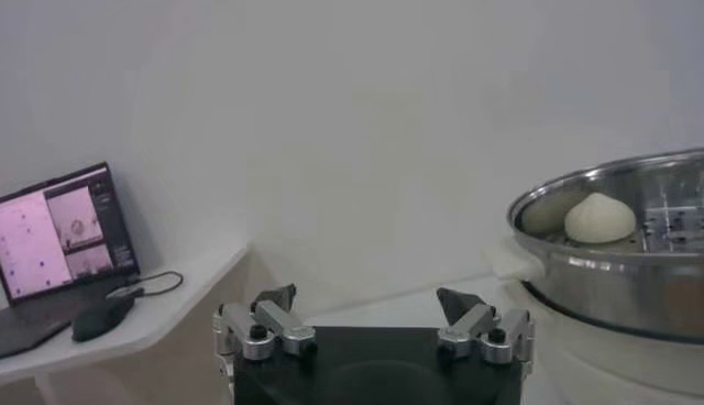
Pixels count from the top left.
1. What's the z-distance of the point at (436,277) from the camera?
Maybe 76.0 centimeters.
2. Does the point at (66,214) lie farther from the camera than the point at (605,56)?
Yes
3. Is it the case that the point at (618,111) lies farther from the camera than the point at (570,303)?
Yes
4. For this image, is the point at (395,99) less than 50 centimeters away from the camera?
No
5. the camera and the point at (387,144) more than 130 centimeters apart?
No
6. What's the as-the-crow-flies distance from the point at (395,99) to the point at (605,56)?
I get 36.5 centimeters.
